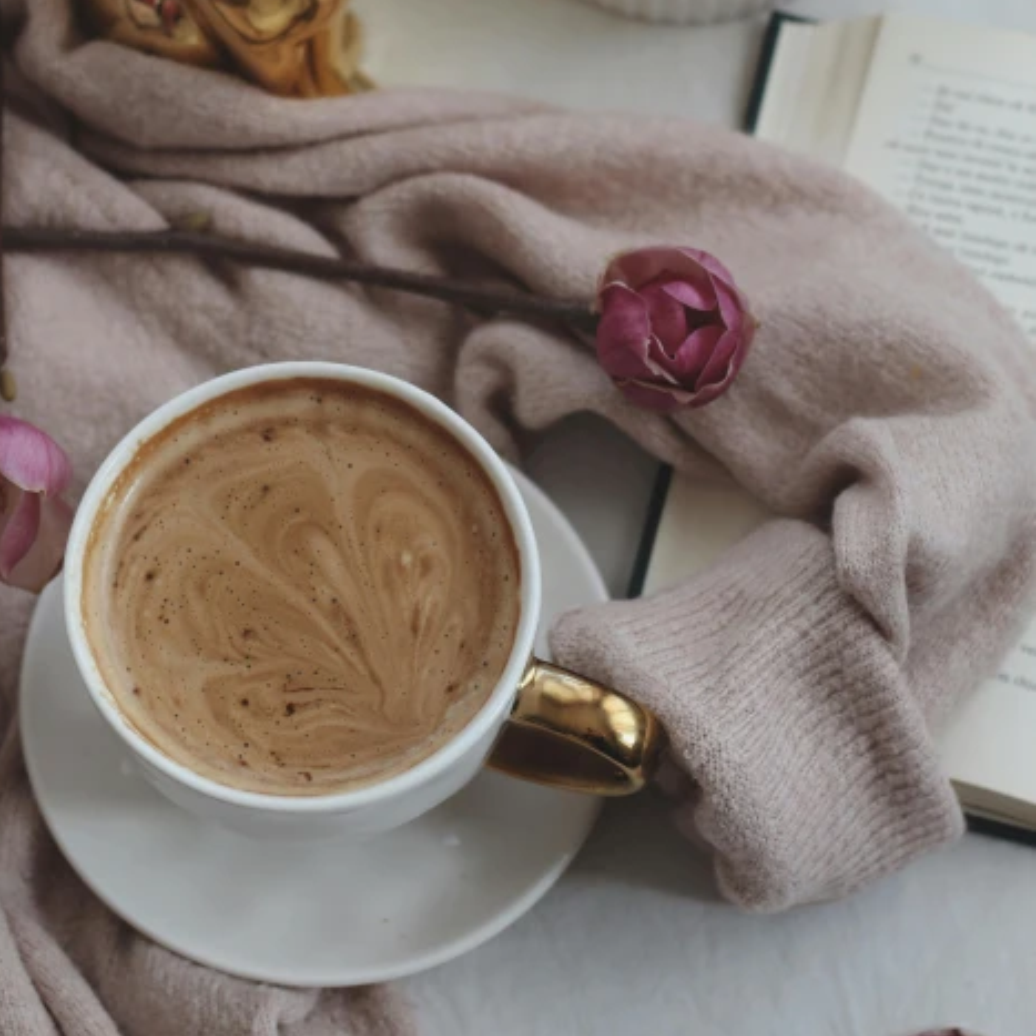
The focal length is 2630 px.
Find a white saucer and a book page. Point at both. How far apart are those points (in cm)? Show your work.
White saucer: at (287, 879), depth ≈ 59.4 cm
Book page: at (813, 129), depth ≈ 67.7 cm
Gap across the image ≈ 21.8 cm
Depth gap = 67.7 - 59.4 = 8.3 cm
Distance = sqrt(gap across the image^2 + depth gap^2) = sqrt(21.8^2 + 8.3^2) = 23.3 cm
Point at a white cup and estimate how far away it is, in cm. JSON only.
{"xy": [502, 728], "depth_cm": 56.4}
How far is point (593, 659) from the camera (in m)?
0.576
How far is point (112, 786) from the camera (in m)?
0.600
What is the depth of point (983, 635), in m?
0.608
